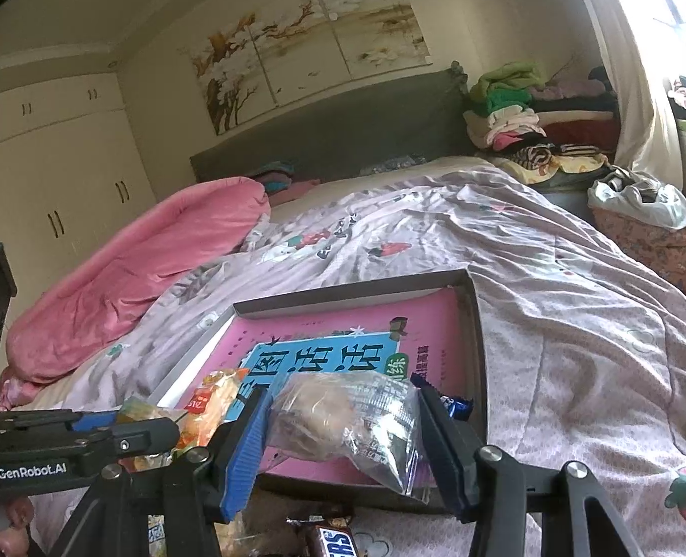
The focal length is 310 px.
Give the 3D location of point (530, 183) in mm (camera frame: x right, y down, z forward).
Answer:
(863, -469, 1206)

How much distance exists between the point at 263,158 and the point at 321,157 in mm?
459

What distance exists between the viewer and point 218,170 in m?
2.31

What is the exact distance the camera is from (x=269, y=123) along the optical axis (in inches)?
82.22

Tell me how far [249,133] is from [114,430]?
2.46 metres

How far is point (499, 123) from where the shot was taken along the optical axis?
1299 millimetres

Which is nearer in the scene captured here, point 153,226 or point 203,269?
point 203,269

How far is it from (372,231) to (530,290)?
1.225 feet

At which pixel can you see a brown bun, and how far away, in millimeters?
(329, 415), 96 millimeters

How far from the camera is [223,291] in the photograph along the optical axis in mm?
508

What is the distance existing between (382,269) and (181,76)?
9.589 ft

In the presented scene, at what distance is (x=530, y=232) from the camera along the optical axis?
404 millimetres

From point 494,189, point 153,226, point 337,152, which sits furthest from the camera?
point 337,152

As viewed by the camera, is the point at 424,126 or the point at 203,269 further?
the point at 424,126

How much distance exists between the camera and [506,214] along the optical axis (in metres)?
0.50

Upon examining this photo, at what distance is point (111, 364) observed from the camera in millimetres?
381

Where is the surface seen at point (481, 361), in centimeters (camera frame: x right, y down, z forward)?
(9.6, 5.5, 19.2)

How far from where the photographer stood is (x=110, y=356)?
0.42 m
